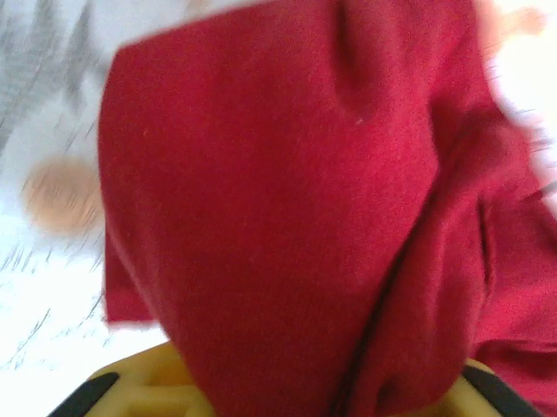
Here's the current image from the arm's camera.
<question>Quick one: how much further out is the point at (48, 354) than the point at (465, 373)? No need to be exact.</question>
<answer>About 111 mm.</answer>
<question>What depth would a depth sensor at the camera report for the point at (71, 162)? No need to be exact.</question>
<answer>About 178 mm.</answer>
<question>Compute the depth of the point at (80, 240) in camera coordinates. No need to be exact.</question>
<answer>About 178 mm.</answer>
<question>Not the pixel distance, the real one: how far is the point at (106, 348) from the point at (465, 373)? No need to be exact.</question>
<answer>About 179 mm.</answer>
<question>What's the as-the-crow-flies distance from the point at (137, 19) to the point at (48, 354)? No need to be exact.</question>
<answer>About 186 mm.</answer>
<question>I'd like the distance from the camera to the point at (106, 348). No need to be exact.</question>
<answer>About 180 mm.</answer>
